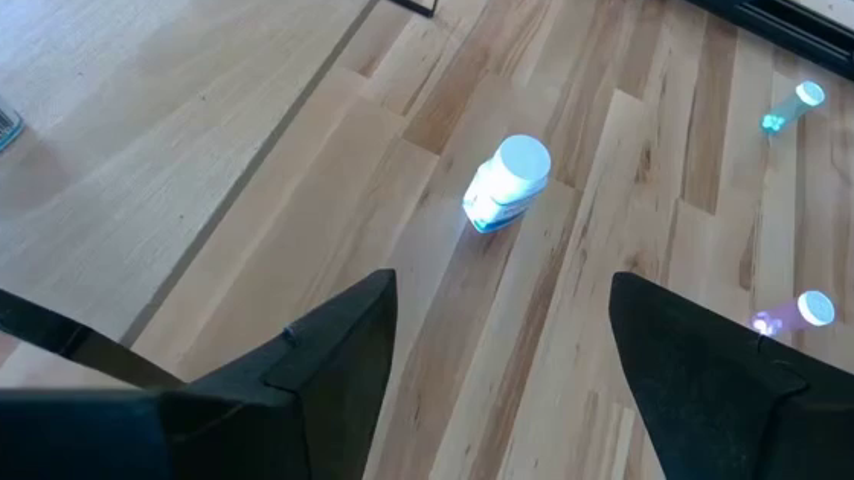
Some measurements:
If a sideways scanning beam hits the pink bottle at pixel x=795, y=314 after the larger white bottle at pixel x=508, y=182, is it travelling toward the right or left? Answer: right
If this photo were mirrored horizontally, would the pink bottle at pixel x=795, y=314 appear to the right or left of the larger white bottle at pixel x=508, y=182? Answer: left
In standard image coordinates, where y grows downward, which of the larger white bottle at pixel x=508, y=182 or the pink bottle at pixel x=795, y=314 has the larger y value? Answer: the pink bottle
